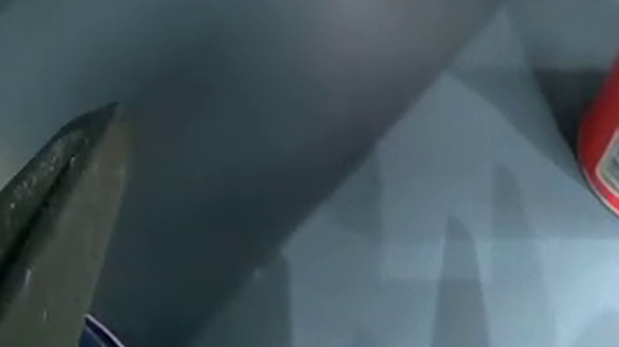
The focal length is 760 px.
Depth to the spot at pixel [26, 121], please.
12.1 inches
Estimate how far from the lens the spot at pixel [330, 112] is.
11.4 inches
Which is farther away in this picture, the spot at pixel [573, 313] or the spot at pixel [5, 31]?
The spot at pixel [5, 31]
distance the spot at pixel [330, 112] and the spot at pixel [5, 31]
5.7 inches
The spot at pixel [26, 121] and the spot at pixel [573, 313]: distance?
8.7 inches
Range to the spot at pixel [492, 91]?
11.3 inches
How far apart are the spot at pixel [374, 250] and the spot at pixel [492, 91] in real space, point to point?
3.1 inches
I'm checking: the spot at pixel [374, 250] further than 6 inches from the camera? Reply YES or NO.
YES
